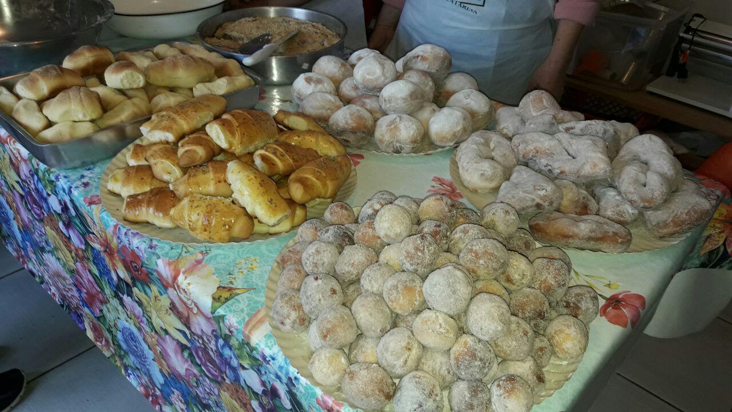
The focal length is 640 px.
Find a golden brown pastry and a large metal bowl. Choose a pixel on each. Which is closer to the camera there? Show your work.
Golden brown pastry: pixel (183, 119), depth ≈ 94.6 cm
Large metal bowl: pixel (277, 63), depth ≈ 122.0 cm
Depths: 94.6 < 122.0
Closer to the camera: golden brown pastry
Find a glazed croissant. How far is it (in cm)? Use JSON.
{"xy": [212, 218], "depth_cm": 80.3}
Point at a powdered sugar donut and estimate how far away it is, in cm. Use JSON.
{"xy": [398, 133], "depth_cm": 97.8}
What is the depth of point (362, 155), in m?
1.039
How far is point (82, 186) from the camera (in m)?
0.946
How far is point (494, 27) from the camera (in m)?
1.450
